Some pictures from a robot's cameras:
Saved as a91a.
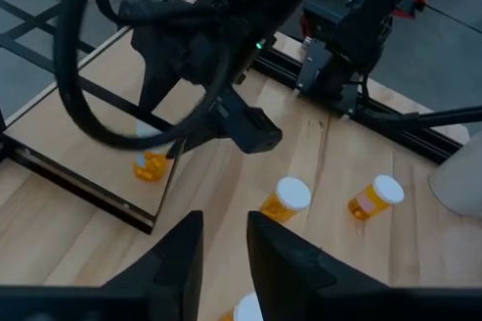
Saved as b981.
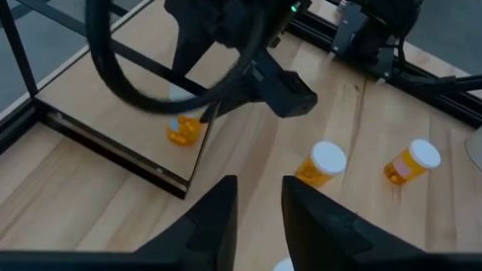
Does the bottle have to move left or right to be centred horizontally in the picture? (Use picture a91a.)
Left
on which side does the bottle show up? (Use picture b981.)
Right
